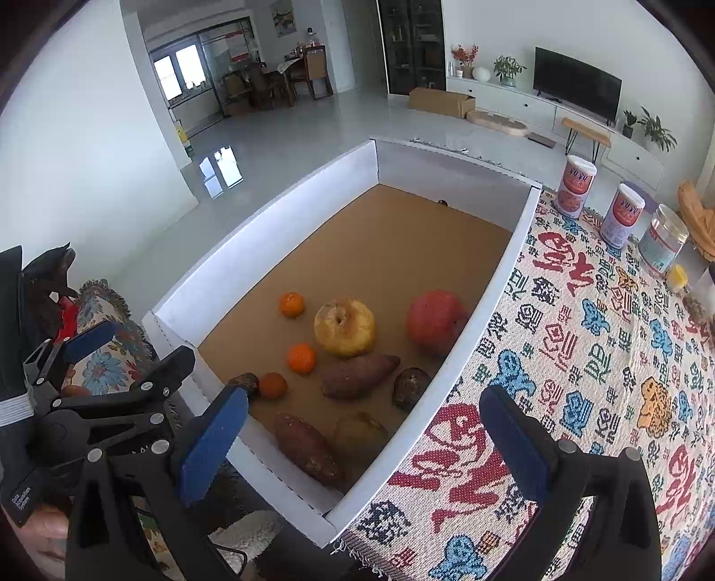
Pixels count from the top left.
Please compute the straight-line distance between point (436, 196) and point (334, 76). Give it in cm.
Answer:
403.3cm
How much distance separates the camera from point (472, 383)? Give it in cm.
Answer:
27.2cm
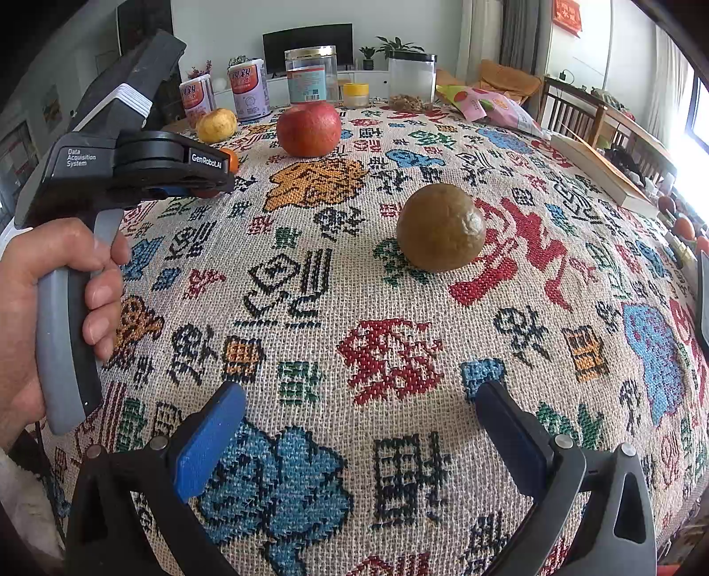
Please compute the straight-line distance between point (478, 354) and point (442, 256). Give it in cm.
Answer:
5.0cm
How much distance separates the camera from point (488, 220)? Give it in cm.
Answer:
17.9cm
